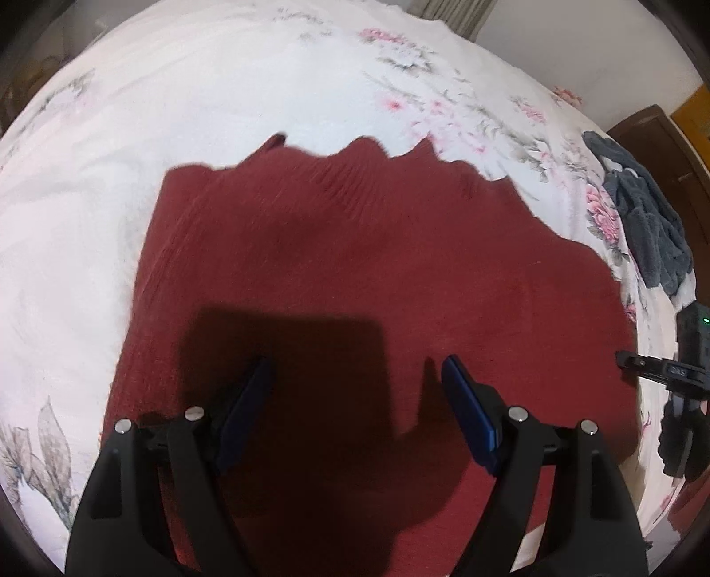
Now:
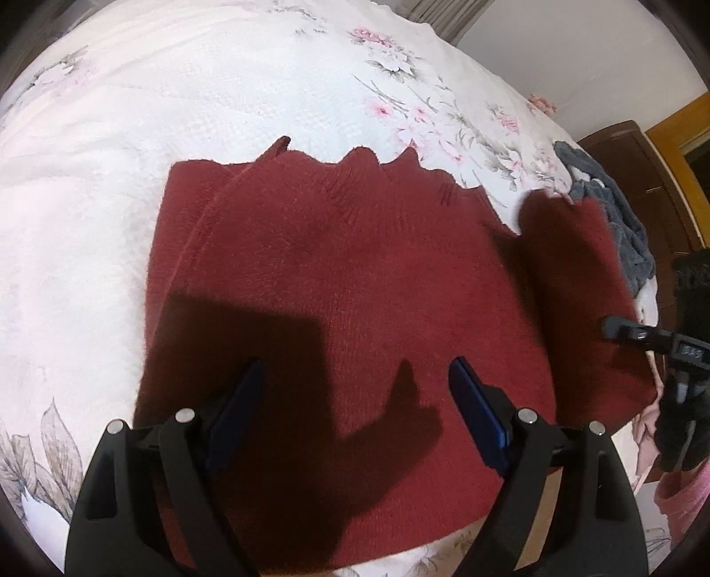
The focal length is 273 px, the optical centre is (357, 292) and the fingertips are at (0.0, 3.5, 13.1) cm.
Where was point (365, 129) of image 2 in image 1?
[375, 124]
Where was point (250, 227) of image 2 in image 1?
[231, 227]
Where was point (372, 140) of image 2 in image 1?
[384, 135]
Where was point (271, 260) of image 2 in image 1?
[255, 260]
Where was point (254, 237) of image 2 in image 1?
[236, 237]
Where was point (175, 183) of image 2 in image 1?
[166, 189]
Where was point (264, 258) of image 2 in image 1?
[247, 258]
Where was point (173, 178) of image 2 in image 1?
[165, 185]
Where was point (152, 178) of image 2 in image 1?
[149, 187]
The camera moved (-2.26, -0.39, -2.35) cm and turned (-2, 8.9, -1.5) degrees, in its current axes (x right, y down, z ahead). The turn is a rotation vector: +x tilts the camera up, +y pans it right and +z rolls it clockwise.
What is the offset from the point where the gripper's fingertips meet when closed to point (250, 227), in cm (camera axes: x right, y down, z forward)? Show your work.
Same point in image 1: (231, 227)
Lens distortion: noticeable, but triangulation still works here
With the camera's turn undone = (231, 227) rotated by (2, -8.9, 1.5) degrees = (176, 206)
Shift in x = 176 - 250 = -74 px
Pixels from centre = 176 - 357 = -181 px
Depth = (focal length × move right - pixels from centre × move ahead) / shift = (273 × (-2.26) - (-181) × (-2.35)) / (-74) = (-616.98 - 425.35) / (-74) = -1042.33 / (-74) = 14.1 cm
Right of the camera ≈ -6.0 cm
Down from the camera ≈ -3.6 cm
Offset = (right, down, depth) - fingertips = (-6.0, -3.6, 14.1) - (0.0, 3.5, 13.1) = (-6.0, -7.1, 1.0) cm
Would the fingertips close on that exact spot? no
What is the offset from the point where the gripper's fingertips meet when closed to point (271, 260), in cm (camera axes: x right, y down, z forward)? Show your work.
Same point in image 1: (255, 260)
Lens distortion: small
With the camera's turn undone = (255, 260) rotated by (2, -8.9, 1.5) degrees = (204, 244)
Shift in x = 204 - 271 = -67 px
Pixels from centre = 204 - 357 = -153 px
Depth = (focal length × move right - pixels from centre × move ahead) / shift = (273 × (-2.26) - (-153) × (-2.35)) / (-67) = (-616.98 - 359.55) / (-67) = -976.53 / (-67) = 14.6 cm
Right of the camera ≈ -4.8 cm
Down from the camera ≈ -1.8 cm
Offset = (right, down, depth) - fingertips = (-4.8, -1.8, 14.6) - (0.0, 3.5, 13.1) = (-4.8, -5.3, 1.5) cm
Would the fingertips close on that exact spot? no
